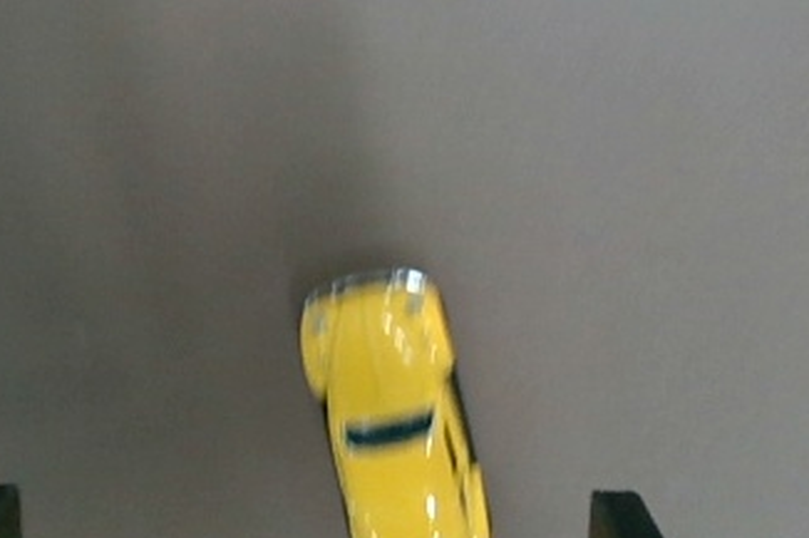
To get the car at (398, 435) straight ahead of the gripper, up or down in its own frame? It's down in the gripper's frame.
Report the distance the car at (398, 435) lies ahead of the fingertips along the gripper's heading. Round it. About 0.12 m along the axis.
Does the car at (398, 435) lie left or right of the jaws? Right!
